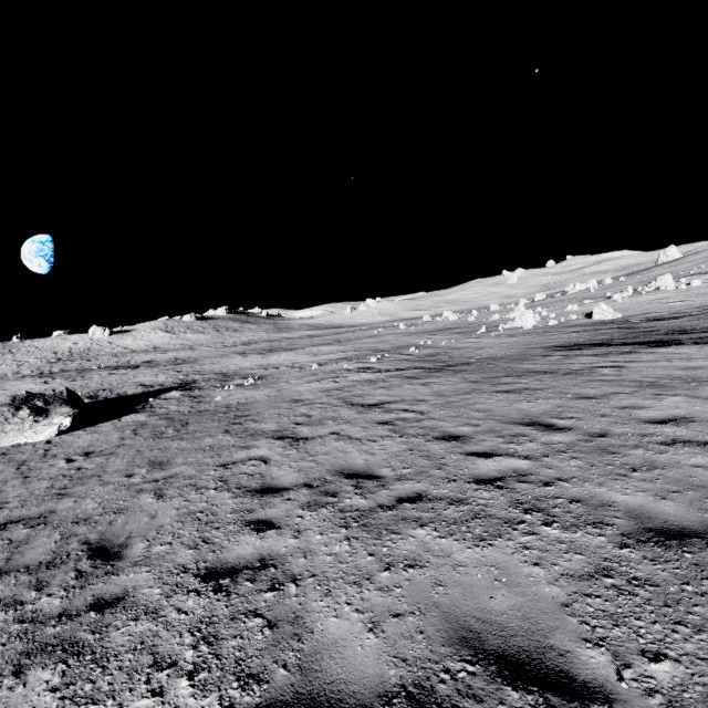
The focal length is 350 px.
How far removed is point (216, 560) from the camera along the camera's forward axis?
4750 millimetres

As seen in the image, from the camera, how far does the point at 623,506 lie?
4.57m

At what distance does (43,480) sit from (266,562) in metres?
8.79

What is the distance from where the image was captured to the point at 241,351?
1748 inches

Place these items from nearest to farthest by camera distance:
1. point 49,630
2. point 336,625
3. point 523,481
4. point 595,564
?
point 336,625, point 595,564, point 49,630, point 523,481

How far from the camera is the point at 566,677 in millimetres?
2674

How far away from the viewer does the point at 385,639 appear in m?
3.21

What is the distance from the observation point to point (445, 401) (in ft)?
35.6

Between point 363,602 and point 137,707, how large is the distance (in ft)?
6.76

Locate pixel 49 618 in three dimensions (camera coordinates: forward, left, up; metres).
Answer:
(4.15, 3.57, -3.11)

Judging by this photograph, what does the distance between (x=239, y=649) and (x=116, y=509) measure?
499 centimetres

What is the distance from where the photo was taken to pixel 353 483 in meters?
6.33

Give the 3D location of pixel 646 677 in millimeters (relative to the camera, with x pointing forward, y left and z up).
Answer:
(2594, -2144, -2371)

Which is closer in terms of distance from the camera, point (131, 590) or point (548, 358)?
point (131, 590)

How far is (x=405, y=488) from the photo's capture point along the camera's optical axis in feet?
19.3

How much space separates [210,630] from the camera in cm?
361

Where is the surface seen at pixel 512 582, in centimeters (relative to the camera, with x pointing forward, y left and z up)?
(363, -163, -234)

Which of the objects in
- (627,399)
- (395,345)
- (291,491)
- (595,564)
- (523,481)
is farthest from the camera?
(395,345)

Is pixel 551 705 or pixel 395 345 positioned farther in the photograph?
pixel 395 345

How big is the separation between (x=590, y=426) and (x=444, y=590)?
17.8 ft

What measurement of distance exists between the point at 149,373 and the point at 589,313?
3983cm

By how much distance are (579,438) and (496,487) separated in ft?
8.29
